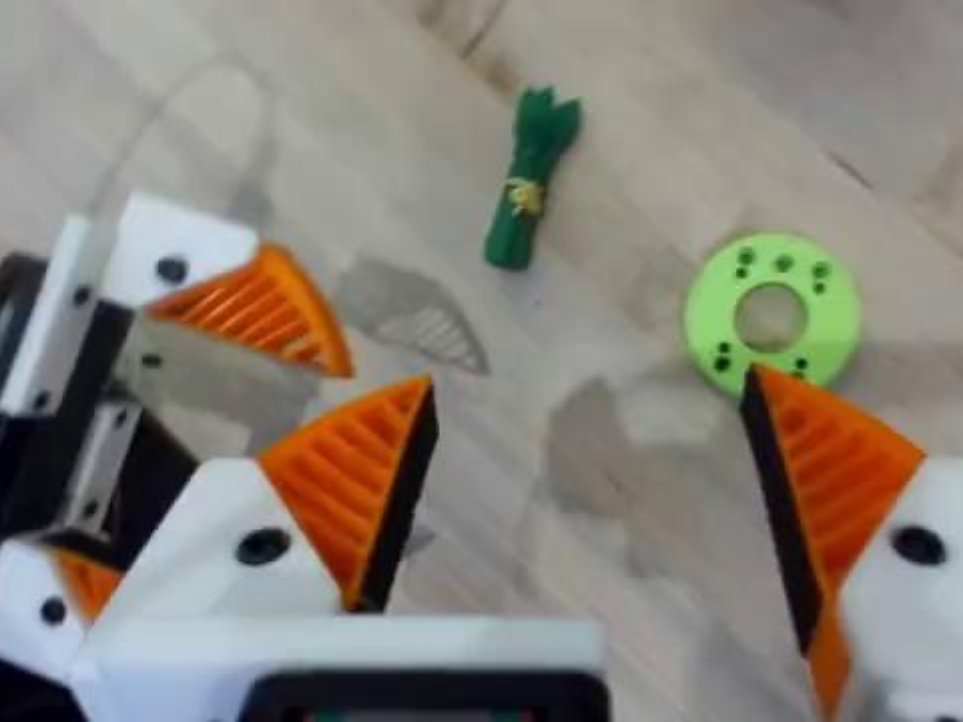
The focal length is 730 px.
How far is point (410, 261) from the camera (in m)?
0.436
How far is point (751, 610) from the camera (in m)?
0.404
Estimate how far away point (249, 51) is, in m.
0.451
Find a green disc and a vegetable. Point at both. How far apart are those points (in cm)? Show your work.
Green disc: pixel (775, 315), depth ≈ 39.9 cm
Vegetable: pixel (530, 177), depth ≈ 40.5 cm
Offset in the image plane ≈ 15.4 cm
Depth offset = 40.5 - 39.9 = 0.6 cm
Distance = sqrt(offset in the image plane^2 + depth offset^2) = sqrt(15.4^2 + 0.6^2) = 15.4 cm
